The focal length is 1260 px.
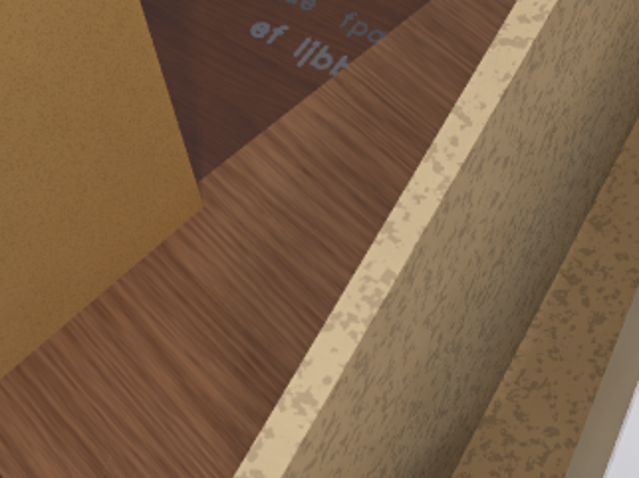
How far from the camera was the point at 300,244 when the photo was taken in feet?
1.779

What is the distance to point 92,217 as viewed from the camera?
497mm

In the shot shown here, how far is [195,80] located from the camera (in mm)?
592

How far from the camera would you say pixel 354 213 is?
548 millimetres

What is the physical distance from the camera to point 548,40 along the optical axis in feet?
1.074

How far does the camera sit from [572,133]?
0.419 meters

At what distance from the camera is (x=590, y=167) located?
486mm

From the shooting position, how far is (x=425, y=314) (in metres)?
0.326

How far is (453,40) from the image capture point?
59.0 cm
